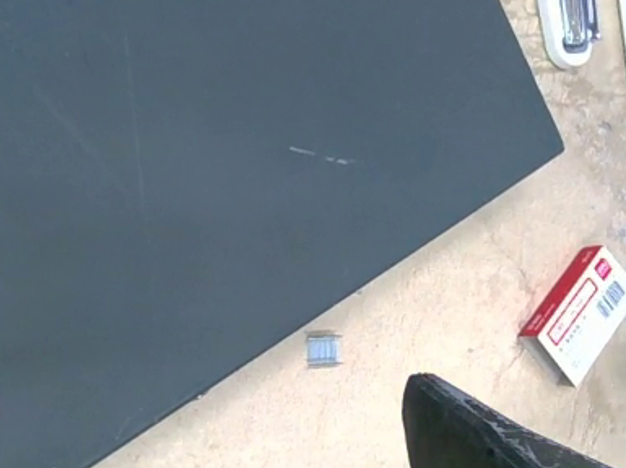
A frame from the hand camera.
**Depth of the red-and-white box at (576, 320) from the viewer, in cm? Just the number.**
36.0

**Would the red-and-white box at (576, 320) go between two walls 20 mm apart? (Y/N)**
N.

